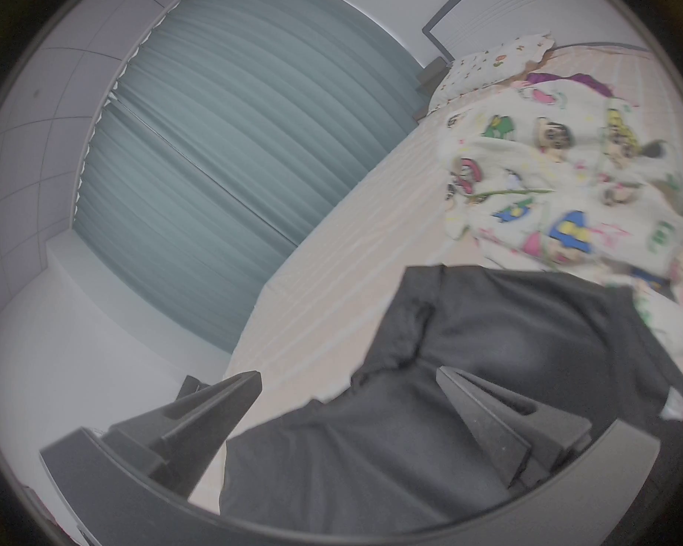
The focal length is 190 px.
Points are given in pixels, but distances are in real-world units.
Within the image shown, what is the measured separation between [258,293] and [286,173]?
1.053 m

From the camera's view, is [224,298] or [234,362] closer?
[234,362]

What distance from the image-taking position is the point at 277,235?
147.1 cm

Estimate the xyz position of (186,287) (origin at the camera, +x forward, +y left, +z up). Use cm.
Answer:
(155.8, 150.5, -13.6)

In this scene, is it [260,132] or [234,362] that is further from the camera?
[260,132]

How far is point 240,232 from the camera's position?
142.7 cm

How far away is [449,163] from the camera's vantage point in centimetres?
19.1

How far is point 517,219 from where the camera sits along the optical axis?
133 millimetres

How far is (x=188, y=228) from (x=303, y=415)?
5.794 ft

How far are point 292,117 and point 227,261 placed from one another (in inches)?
48.78

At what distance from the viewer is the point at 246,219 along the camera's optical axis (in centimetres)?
138.7

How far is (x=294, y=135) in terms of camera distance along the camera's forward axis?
1.155 meters

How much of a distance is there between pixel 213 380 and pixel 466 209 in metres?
2.487

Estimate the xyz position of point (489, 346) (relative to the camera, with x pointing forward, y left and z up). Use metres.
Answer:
(0.116, -0.111, -0.054)

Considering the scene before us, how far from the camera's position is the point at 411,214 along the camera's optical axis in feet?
1.151

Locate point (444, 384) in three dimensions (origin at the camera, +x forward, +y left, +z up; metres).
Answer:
(0.082, -0.052, -0.057)

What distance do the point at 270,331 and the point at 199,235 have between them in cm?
136.7

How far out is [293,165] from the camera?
1249 mm

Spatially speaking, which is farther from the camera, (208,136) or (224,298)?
(224,298)

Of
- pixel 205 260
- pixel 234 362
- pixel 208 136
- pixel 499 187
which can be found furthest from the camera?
pixel 205 260

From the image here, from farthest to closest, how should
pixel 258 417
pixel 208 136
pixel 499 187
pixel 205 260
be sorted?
pixel 205 260 > pixel 208 136 > pixel 258 417 > pixel 499 187

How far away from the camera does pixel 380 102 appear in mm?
1098

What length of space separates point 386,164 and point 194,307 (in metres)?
2.098
